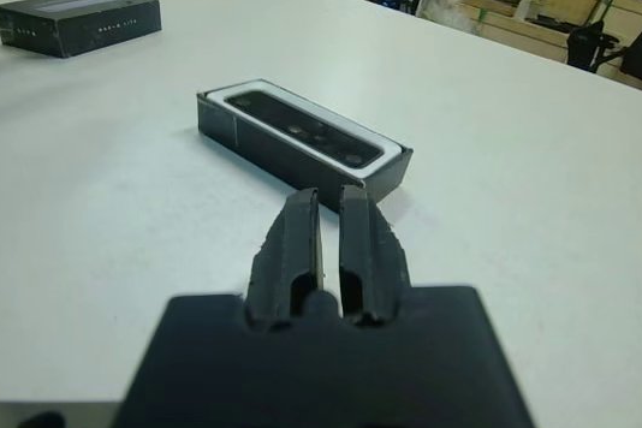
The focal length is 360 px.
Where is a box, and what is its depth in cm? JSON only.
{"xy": [73, 23], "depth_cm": 23.8}
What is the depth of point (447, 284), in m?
0.140
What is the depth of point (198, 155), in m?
0.178
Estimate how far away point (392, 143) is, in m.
0.178
